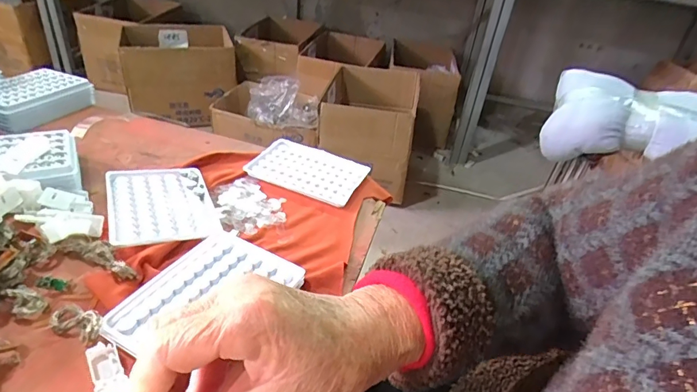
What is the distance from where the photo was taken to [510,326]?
0.284 meters

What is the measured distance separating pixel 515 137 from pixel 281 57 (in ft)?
3.969

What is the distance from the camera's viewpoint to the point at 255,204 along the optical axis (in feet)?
1.543

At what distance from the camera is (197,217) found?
0.430 meters

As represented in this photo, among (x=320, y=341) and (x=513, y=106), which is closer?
(x=320, y=341)

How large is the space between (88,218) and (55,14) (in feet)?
5.569

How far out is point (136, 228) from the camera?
401 millimetres

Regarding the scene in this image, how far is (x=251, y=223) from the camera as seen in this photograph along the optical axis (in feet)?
1.464

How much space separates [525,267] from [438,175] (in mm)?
1389

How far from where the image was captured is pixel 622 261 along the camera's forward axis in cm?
24.3

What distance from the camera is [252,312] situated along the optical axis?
0.199m

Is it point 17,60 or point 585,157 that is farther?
point 17,60

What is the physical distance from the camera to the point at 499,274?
0.288 metres

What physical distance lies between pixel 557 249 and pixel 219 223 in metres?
0.297

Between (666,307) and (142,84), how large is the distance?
167.6cm

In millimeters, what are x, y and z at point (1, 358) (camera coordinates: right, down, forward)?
(-228, 107, 290)

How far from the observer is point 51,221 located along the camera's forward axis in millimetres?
387

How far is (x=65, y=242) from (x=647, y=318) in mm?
416

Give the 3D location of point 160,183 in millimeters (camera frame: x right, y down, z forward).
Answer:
(-200, -13, 471)

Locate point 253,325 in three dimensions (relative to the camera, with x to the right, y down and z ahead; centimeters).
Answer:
(-4.2, 5.8, 19.7)

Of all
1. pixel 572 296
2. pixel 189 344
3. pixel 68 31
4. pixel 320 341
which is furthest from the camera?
pixel 68 31

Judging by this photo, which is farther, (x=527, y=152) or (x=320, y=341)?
(x=527, y=152)

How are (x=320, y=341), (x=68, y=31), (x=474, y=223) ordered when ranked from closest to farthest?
1. (x=320, y=341)
2. (x=474, y=223)
3. (x=68, y=31)
